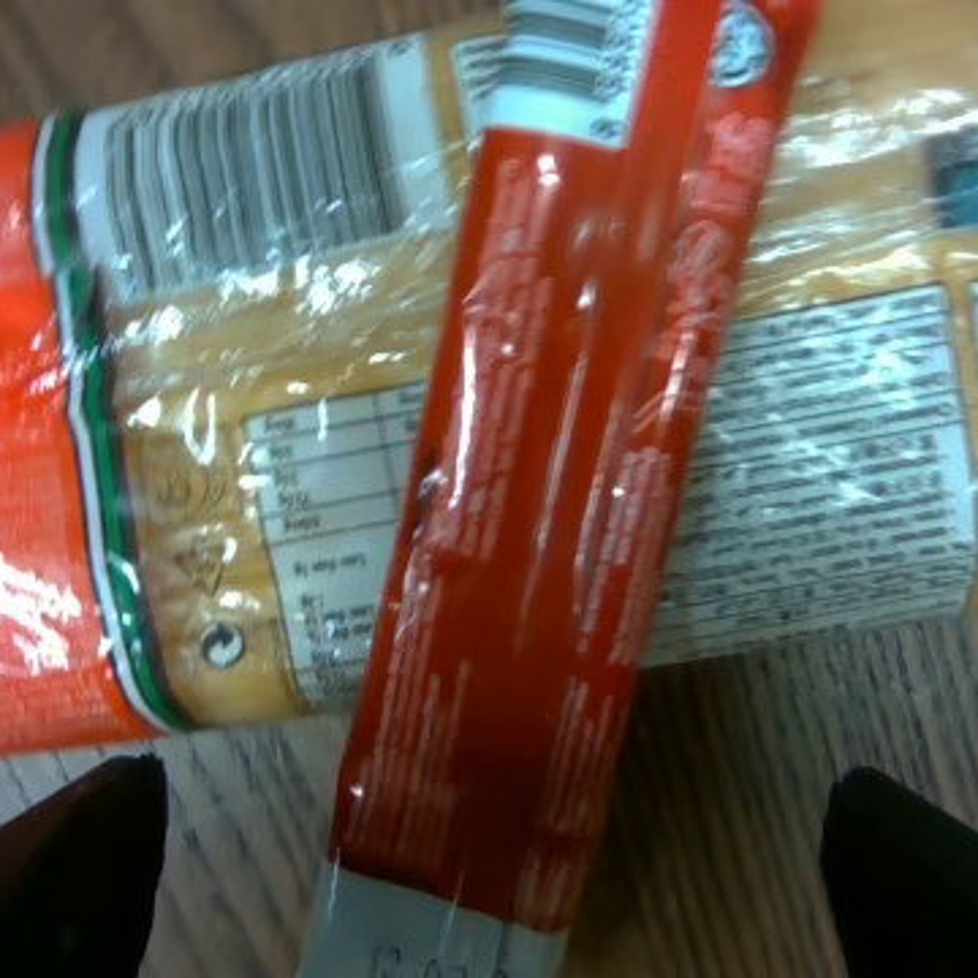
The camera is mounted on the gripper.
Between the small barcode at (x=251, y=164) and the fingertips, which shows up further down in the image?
the fingertips
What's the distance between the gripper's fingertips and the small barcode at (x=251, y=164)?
around 3.1 in
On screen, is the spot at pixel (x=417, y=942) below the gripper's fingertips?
yes
